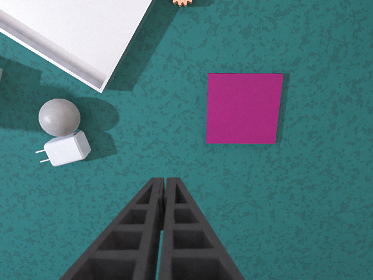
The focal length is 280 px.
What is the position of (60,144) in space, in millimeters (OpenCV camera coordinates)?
(-144, 5, 316)

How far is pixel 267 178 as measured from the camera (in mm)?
358

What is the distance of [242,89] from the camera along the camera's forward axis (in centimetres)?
31.2

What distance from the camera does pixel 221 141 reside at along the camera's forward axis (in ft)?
1.096

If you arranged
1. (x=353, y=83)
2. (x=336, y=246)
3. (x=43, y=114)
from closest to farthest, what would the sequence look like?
(x=43, y=114) < (x=353, y=83) < (x=336, y=246)

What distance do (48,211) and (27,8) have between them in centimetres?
25.4

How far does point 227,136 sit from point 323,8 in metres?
0.168

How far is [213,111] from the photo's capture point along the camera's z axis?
321mm

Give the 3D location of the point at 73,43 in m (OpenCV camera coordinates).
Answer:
(-0.124, -0.105, 0.301)

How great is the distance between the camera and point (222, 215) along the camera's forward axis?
14.87 inches

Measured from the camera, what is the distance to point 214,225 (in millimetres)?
384

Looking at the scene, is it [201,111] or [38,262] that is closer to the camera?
[201,111]

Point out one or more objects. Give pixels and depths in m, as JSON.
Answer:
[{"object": "ball", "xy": [59, 117], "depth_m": 0.292}, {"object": "charger", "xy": [66, 148], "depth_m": 0.317}, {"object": "tile", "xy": [243, 107], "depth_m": 0.319}]

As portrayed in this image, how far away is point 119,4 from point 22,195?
0.905ft

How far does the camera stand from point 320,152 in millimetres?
344

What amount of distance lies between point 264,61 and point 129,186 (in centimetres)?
22.8

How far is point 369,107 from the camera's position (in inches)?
12.78

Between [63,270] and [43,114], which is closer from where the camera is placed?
[43,114]
